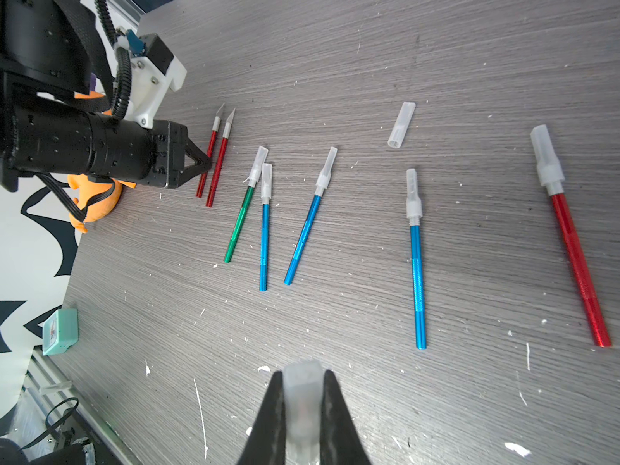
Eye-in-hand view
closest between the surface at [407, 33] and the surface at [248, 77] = surface at [407, 33]
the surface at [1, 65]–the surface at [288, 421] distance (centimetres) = 27.3
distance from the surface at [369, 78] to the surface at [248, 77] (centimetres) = 19.3
